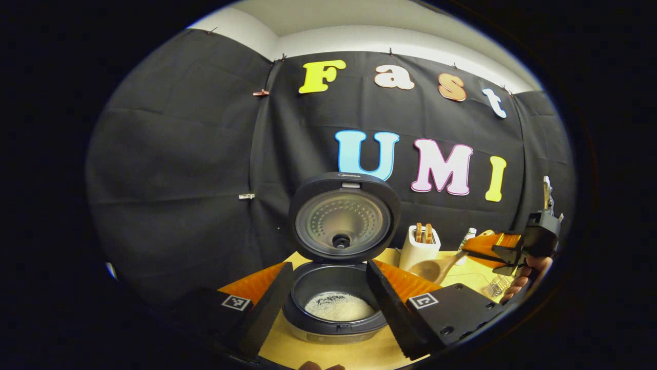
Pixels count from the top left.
What is the direct line distance between the surface at <278, 196> and the surface at <245, 248>, in inches? Format: JSON
Answer:
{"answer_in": 17.1}
What is the direct line distance between the surface at <378, 121> and the surface at <313, 187>, in inches? Format: JSON
Answer:
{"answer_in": 27.3}
What is the direct line distance between the surface at <347, 92> and the surface at <377, 123>, in inches? Format: JSON
Answer:
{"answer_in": 10.7}
